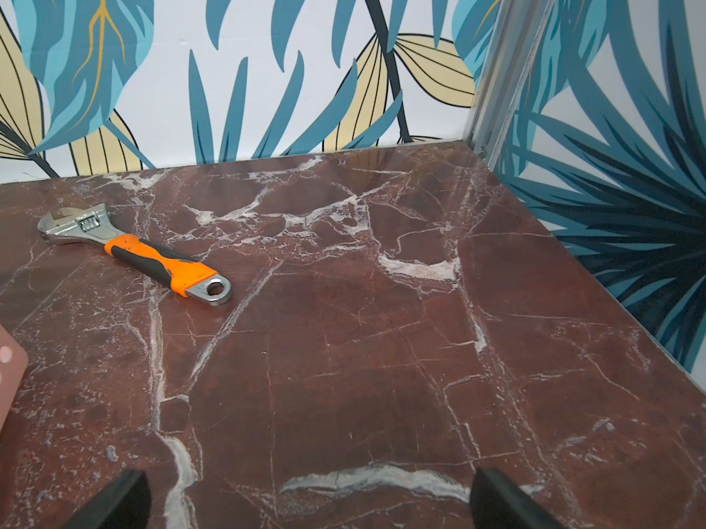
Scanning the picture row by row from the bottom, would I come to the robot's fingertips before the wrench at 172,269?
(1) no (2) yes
2
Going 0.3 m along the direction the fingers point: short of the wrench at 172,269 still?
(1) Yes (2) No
2
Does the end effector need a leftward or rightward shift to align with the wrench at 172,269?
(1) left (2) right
1
